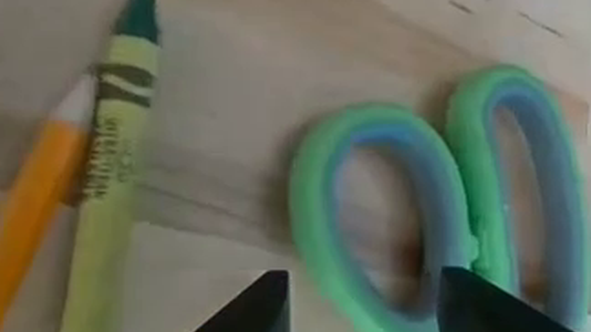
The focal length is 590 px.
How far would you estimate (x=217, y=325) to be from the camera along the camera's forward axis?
3.15 inches

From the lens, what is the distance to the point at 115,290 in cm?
10.5

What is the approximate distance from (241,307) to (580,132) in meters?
0.122

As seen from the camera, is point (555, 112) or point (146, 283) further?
point (555, 112)

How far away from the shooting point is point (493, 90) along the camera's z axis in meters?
0.143

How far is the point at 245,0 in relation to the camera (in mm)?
128

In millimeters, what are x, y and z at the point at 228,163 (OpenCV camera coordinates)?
(-14, 0, 121)

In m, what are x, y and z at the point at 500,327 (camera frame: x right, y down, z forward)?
(0.027, 0.021, 0.077)

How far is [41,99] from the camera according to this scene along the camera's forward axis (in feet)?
0.354

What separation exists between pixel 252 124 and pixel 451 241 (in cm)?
5.1

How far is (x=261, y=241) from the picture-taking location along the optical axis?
4.80 inches

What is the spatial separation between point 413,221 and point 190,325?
5.6 cm

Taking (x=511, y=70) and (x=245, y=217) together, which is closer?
(x=245, y=217)

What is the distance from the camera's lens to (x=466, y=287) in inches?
3.63

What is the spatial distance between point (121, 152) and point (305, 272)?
46 mm

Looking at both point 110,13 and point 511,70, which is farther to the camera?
point 511,70

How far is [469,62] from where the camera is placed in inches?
5.97
